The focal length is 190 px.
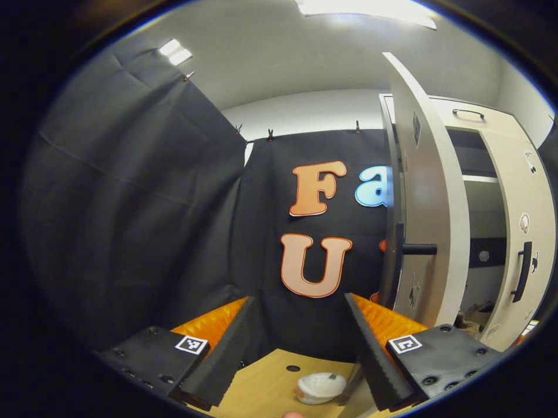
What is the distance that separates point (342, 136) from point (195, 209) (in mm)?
970

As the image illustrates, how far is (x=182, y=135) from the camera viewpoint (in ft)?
2.14

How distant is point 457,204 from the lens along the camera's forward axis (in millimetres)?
90

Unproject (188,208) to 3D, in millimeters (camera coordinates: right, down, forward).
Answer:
(-370, -4, 706)

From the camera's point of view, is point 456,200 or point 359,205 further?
point 359,205

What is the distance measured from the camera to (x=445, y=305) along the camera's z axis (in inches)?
2.84

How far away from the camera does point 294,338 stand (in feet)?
2.55

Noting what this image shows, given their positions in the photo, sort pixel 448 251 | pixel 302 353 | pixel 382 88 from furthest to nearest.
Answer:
pixel 382 88
pixel 302 353
pixel 448 251

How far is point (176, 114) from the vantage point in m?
0.60

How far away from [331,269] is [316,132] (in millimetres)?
984

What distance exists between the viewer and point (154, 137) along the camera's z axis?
509mm

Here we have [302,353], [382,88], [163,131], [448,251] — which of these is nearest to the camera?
[448,251]

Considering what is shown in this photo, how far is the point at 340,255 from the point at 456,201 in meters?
0.76

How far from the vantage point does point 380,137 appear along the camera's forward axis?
950 mm

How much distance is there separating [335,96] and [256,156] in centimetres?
103.1

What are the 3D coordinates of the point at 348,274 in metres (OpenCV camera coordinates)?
(0.309, 0.339, 0.757)

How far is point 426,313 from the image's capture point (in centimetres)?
9.8

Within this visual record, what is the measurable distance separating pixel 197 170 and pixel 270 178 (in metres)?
0.48

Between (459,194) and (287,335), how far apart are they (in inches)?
41.98

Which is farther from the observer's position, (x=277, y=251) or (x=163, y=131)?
(x=277, y=251)

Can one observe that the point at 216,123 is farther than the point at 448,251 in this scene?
Yes

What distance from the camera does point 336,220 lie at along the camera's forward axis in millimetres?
867

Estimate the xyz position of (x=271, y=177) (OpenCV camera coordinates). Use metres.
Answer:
(-0.045, -0.215, 1.130)
